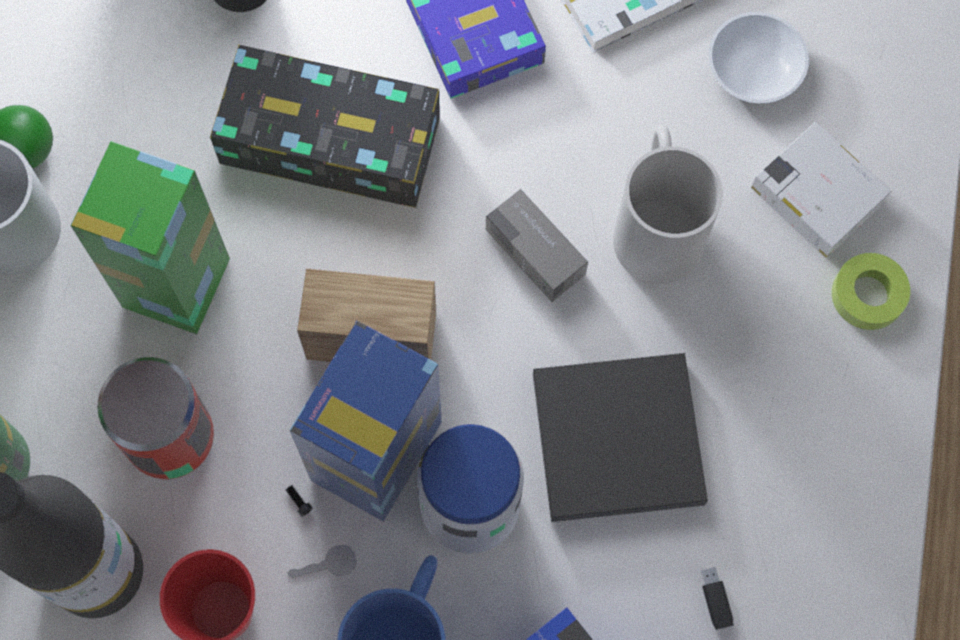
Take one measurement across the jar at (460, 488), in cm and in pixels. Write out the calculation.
Real size ≈ 7.7 cm
Endpoints: (418, 488), (522, 488)
Size in the image = 522 − 418 = 104 px
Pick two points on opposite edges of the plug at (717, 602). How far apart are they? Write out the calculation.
Real size ≈ 4.8 cm
Endpoints: (708, 569), (724, 627)
Size in the image = √((724 − 708)² + (627 − 569)²) = 60 px
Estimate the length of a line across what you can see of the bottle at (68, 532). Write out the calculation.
Real size ≈ 7.4 cm
Endpoints: (33, 590), (89, 498)
Size in the image = √((89 − 33)² + (590 − 498)²) = 108 px
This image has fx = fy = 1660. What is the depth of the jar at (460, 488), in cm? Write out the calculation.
Distance from the camera = focal length × real size ÷ size in the image = 1660 × 7.7 ÷ 104 = 122.9 cm
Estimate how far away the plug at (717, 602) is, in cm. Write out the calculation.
Distance from the camera = focal length × real size ÷ size in the image = 1660 × 4.8 ÷ 60 = 132.8 cm
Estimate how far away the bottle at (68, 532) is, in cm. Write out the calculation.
Distance from the camera = focal length × real size ÷ size in the image = 1660 × 7.4 ÷ 108 = 113.7 cm
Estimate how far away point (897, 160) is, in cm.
144.4
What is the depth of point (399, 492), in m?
1.343
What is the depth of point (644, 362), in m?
1.366
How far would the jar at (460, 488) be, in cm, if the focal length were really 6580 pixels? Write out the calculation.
Distance from the camera = focal length × real size ÷ size in the image = 6580 × 7.7 ÷ 104 = 487.2 cm
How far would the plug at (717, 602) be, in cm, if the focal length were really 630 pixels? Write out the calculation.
Distance from the camera = focal length × real size ÷ size in the image = 630 × 4.8 ÷ 60 = 50.4 cm
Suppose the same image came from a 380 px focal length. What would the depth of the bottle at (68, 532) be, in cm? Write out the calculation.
Distance from the camera = focal length × real size ÷ size in the image = 380 × 7.4 ÷ 108 = 26.0 cm
